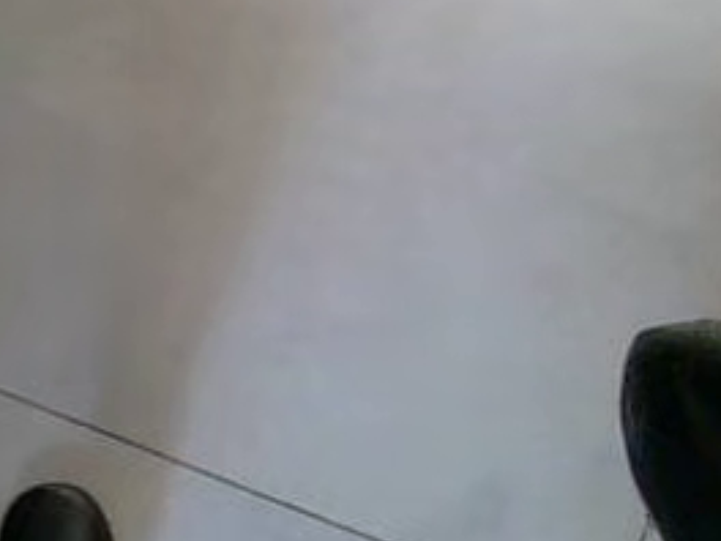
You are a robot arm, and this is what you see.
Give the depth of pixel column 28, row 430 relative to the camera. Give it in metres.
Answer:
0.654 m
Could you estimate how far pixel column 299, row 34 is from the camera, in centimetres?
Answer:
69.4 cm
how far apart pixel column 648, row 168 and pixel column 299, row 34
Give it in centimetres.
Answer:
24.5 cm
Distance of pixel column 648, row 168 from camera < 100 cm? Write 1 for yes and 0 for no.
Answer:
1
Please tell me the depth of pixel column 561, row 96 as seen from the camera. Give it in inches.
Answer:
29.0 in
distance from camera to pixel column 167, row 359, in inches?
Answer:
26.5 in
